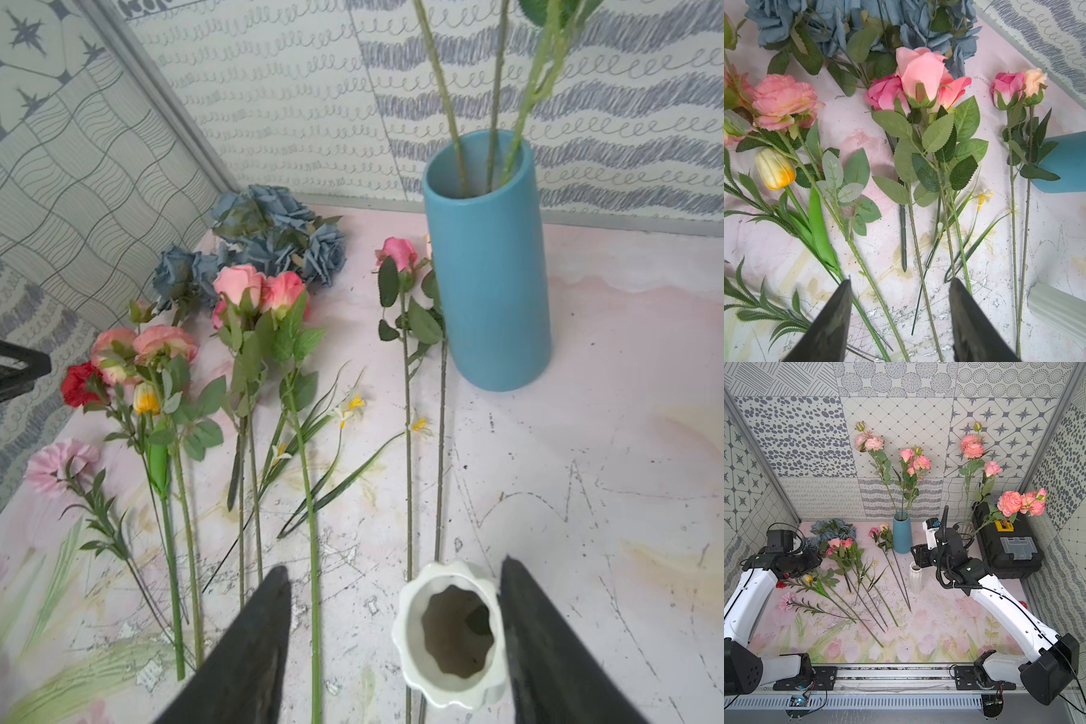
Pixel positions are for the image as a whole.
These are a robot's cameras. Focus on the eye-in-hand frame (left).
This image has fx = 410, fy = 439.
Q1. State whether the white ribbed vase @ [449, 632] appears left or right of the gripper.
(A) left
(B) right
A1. B

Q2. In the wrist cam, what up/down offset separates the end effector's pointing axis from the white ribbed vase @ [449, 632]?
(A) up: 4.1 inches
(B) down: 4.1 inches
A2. B

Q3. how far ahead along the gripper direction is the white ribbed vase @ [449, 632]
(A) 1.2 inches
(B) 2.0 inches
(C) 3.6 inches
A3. B

